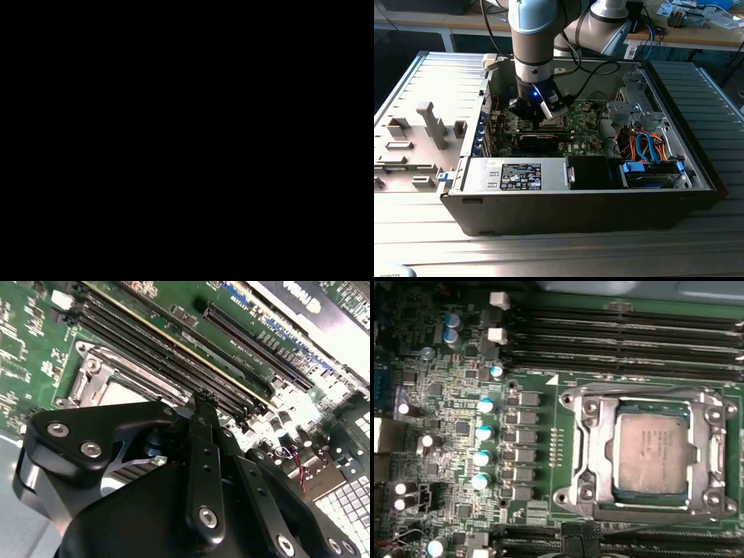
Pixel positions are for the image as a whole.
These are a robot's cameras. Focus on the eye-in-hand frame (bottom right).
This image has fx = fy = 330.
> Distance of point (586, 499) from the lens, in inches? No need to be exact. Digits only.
7
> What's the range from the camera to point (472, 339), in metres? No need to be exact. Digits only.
0.19
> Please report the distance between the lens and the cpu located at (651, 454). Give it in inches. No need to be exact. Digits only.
7
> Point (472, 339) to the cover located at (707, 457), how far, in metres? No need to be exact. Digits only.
0.15
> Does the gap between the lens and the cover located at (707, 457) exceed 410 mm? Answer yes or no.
No.
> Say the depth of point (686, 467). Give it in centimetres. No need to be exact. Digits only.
18
